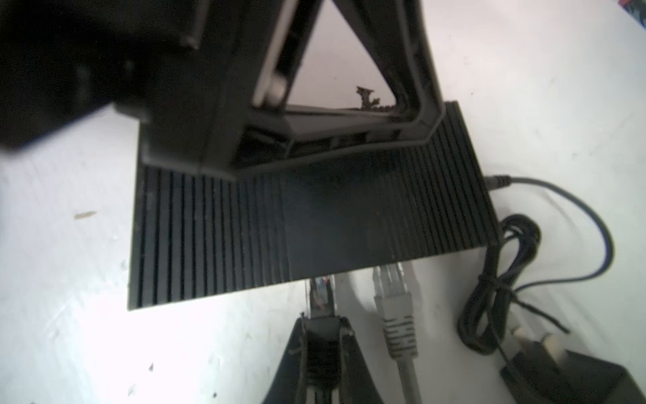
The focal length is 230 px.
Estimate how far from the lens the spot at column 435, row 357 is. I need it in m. 0.101 meters
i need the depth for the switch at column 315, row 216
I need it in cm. 8.7 centimeters
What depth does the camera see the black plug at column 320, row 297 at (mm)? 88 millimeters
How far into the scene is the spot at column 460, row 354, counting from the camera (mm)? 103 millimeters
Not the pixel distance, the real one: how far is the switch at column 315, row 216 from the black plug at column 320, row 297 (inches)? 1.2 inches
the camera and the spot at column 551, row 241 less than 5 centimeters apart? No
